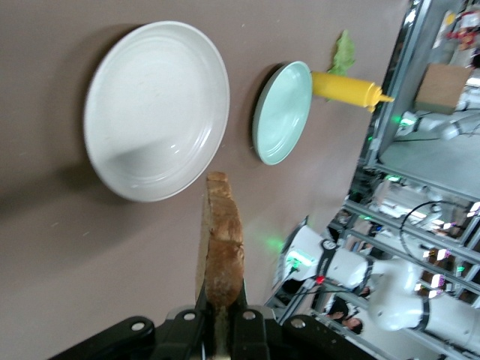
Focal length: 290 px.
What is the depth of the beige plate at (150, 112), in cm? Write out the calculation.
Real span ≈ 19.2 cm
Edge pixels: (127, 199), (185, 24)
Span in the image = √((185 - 127)² + (199 - 24)²) = 184 px
Distance = focal length · real span / span in the image = 290 · 19.2 / 184 = 30.3 cm
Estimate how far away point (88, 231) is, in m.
0.318
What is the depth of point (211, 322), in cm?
12.5
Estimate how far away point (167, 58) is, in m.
0.309
